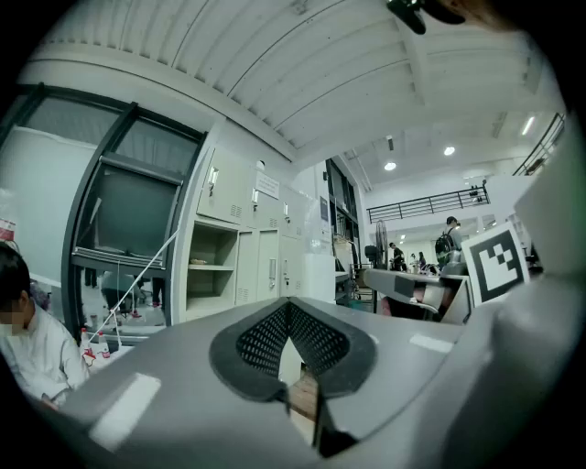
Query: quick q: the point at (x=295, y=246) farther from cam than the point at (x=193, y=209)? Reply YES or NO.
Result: YES
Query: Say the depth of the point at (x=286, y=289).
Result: 942 mm
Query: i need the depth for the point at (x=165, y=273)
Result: 877 mm
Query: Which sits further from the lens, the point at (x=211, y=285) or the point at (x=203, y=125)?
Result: The point at (x=203, y=125)
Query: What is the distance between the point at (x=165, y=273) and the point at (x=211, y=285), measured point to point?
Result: 423 mm
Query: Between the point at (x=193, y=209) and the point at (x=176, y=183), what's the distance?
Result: 833 mm
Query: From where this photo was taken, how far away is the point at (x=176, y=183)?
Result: 1027 mm
